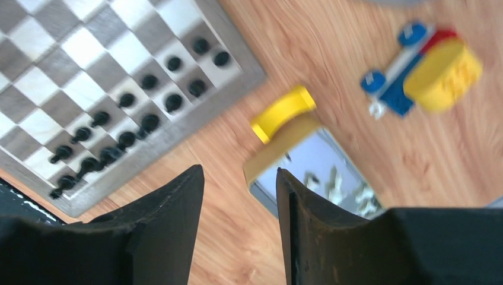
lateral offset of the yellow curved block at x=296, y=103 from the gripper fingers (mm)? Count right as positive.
60
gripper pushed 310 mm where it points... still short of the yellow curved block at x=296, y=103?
No
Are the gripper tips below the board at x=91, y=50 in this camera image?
Yes
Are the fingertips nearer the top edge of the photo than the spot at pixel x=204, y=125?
No
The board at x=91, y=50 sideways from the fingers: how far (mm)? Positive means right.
-145
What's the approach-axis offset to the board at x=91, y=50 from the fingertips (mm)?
138
